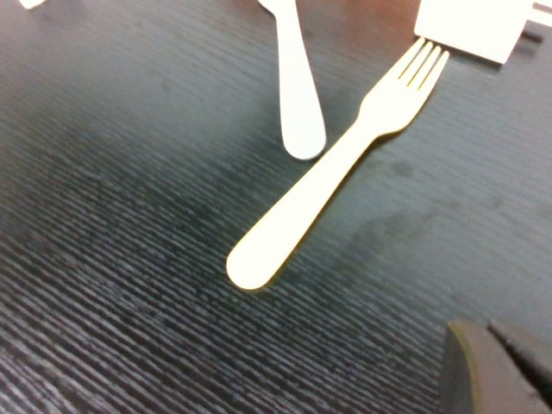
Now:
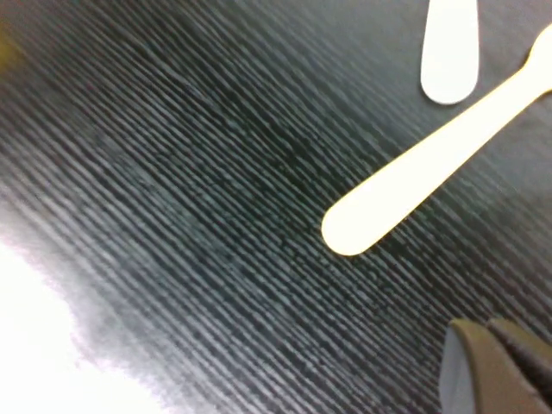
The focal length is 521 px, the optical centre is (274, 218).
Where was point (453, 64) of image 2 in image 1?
[308, 131]
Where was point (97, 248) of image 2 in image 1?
[31, 330]
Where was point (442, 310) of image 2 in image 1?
[339, 320]
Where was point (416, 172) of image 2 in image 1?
[295, 213]
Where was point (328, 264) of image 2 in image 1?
[238, 301]
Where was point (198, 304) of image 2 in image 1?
[128, 361]
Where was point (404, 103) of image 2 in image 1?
[278, 164]
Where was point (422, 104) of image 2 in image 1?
[289, 163]
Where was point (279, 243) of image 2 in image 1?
[194, 292]
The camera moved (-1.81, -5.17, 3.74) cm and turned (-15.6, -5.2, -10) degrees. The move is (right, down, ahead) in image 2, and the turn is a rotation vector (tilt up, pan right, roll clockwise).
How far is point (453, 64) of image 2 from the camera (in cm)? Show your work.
Same point in image 1: (308, 131)
Lens distortion: small
Corrected for the turn = (308, 131) rotated by (15.6, 5.2, 10) degrees = (390, -15)
Parallax in y = -15 - 64 = -79 px
Pixels from centre = -15 - 218 = -233 px
Depth = (focal length · move down - pixels from centre · move ahead) / parallax = (521 · (-5.17) - (-233) · 3.74) / (-79) = (-2693.57 - (-871.42)) / (-79) = -1822.15 / (-79) = 23.1 cm
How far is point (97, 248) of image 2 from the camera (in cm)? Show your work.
Same point in image 1: (31, 330)
Lens distortion: small
Corrected for the turn = (31, 330) rotated by (15.6, 5.2, 10) degrees = (86, 148)
Parallax in y = 148 - 248 = -100 px
Pixels from centre = 148 - 218 = -70 px
Depth = (focal length · move down - pixels from centre · move ahead) / parallax = (521 · (-5.17) - (-70) · 3.74) / (-100) = (-2693.57 - (-261.8)) / (-100) = -2431.77 / (-100) = 24.3 cm
